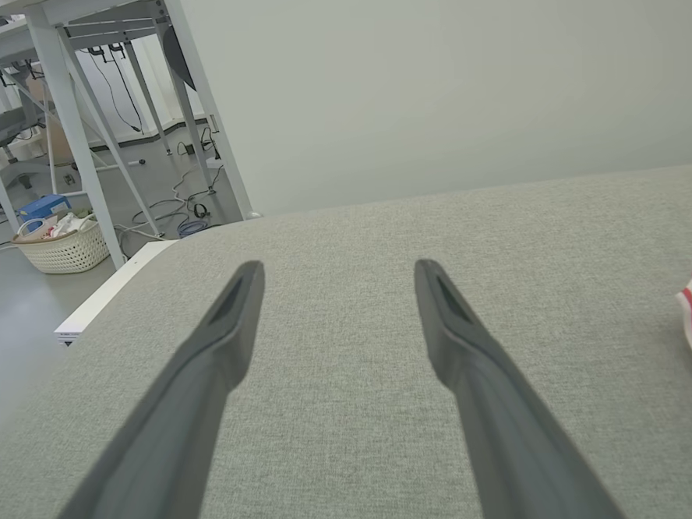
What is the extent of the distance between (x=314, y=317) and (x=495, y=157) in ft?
1.66

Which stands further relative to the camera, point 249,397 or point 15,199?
point 15,199

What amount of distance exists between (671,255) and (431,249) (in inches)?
7.07

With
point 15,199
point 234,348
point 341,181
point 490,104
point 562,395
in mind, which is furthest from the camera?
point 15,199

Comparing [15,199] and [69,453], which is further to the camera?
[15,199]

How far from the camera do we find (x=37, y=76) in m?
1.97

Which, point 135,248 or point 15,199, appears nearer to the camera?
point 135,248

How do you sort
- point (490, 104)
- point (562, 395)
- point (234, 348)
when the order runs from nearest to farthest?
point (234, 348)
point (562, 395)
point (490, 104)

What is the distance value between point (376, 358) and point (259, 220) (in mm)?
320

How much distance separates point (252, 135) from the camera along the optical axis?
0.72 meters

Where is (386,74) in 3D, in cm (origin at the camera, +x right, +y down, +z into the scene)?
(6.7, -30.3, 61.3)

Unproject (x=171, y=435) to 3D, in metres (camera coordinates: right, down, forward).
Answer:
(-0.028, 0.029, 0.061)

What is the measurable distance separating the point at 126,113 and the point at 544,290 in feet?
9.16

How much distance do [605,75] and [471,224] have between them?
1.293ft

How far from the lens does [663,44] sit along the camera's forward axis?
52.8 centimetres

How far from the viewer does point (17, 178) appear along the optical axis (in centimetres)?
235.7

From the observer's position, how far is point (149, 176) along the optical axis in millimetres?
2176

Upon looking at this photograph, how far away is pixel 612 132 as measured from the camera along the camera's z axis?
0.61 metres

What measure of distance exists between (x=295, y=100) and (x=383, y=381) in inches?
22.07

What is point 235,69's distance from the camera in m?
0.65

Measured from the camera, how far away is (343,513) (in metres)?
0.20

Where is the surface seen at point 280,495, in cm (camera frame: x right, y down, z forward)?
(-3.6, 13.0, 20.9)

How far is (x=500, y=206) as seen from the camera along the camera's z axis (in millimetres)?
411
